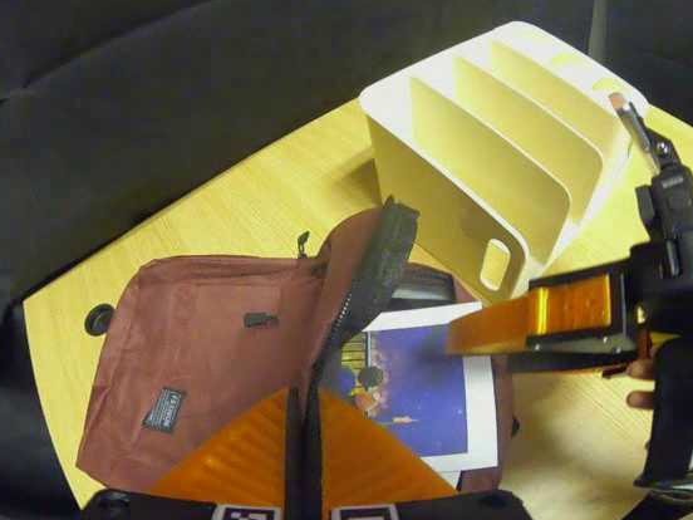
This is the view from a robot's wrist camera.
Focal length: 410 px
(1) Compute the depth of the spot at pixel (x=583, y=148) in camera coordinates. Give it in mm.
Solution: 384mm
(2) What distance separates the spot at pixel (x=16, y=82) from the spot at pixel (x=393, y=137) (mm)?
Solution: 412mm
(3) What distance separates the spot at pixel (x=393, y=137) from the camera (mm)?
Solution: 378mm
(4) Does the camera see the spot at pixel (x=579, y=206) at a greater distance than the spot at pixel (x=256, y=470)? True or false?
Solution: true
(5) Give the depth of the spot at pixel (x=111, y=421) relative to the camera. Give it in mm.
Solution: 301mm
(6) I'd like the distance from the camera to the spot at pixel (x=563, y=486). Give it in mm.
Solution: 306mm
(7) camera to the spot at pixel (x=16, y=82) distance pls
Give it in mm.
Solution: 278mm
